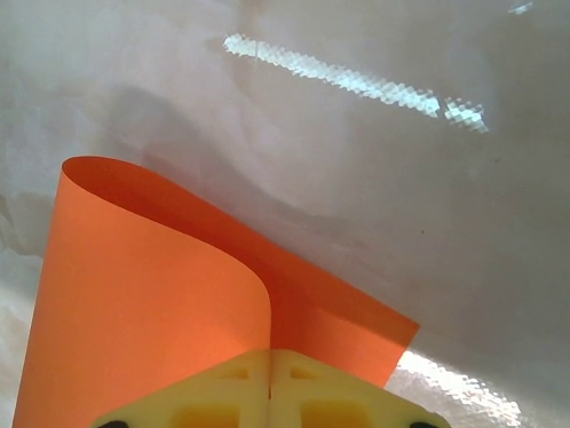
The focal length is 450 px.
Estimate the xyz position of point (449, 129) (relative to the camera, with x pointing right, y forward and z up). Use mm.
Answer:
(30, 84, 16)

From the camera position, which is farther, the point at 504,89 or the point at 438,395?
the point at 438,395

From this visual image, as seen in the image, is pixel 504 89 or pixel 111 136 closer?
pixel 504 89

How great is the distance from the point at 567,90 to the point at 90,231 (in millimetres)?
105

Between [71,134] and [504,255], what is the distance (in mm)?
117

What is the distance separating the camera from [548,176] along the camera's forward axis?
0.259ft

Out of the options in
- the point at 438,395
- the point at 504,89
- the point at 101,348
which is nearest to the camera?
the point at 504,89

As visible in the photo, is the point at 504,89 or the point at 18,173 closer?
the point at 504,89

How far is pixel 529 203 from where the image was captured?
0.081 metres

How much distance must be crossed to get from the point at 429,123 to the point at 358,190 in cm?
2.0

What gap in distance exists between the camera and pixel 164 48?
107 millimetres

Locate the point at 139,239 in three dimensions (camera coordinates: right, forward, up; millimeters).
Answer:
(-36, 109, -6)

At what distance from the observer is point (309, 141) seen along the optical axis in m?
0.097

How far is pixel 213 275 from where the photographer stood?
0.106 m

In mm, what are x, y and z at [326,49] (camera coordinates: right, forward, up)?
(8, 90, 33)

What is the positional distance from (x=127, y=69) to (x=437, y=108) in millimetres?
77

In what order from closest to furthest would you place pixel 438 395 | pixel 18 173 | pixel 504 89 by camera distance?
pixel 504 89 → pixel 438 395 → pixel 18 173

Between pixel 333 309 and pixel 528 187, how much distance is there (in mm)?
47

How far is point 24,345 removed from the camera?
6.83 inches

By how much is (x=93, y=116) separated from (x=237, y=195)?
0.050 metres

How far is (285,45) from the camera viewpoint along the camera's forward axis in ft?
0.306

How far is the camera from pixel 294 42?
0.092m

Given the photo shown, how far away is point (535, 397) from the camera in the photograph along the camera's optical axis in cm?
9.1
